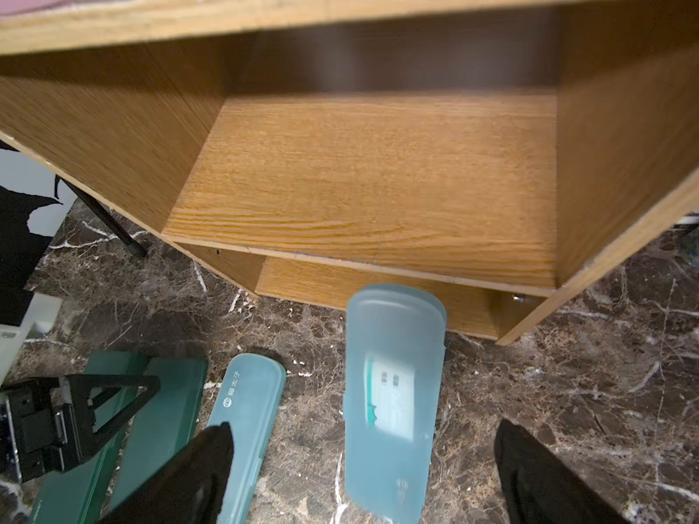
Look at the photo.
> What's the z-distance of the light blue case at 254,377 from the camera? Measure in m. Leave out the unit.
0.353
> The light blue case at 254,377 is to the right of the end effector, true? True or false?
False.
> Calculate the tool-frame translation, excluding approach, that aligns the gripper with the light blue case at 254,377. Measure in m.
left: 0.128, down: 0.181
